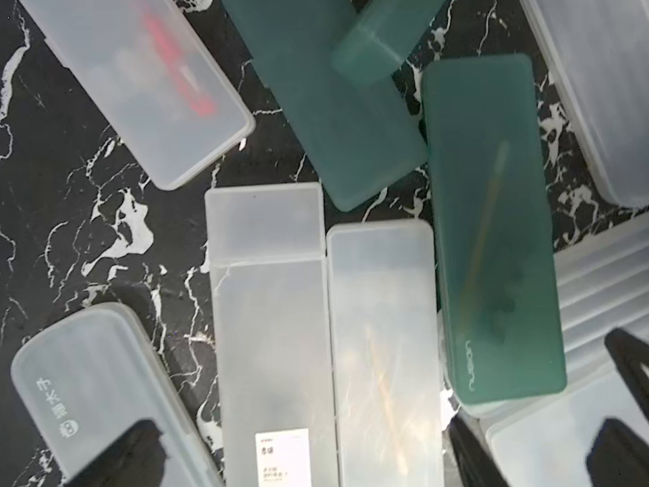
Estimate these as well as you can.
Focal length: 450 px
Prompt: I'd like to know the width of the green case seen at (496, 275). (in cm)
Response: I'd put it at 7 cm.

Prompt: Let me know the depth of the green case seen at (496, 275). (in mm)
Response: It's 249 mm away.

